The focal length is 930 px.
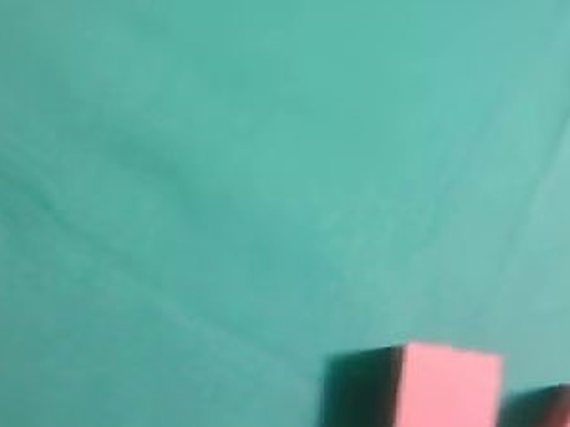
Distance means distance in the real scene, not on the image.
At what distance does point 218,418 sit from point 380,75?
0.434 ft

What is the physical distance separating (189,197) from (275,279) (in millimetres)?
42

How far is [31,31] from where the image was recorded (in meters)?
0.341

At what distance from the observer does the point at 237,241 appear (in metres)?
0.330

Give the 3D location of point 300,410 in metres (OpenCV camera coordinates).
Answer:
(0.005, 0.066, 0.323)

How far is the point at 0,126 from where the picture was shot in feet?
1.100

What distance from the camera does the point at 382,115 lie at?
0.336 m

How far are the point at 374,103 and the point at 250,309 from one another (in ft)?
0.281

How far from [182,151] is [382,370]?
0.103m

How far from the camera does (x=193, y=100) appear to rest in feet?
1.106

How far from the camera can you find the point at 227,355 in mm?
326

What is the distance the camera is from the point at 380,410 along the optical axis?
1.061 ft

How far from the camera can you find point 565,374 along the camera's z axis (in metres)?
0.327

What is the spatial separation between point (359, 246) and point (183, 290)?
6.3 centimetres

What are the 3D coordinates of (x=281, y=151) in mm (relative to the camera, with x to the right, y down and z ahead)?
(-1, -22, 335)

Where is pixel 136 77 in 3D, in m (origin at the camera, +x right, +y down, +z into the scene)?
(-0.054, -0.050, 0.338)

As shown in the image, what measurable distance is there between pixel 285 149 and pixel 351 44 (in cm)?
4.7

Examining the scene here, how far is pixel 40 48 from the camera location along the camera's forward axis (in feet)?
1.115
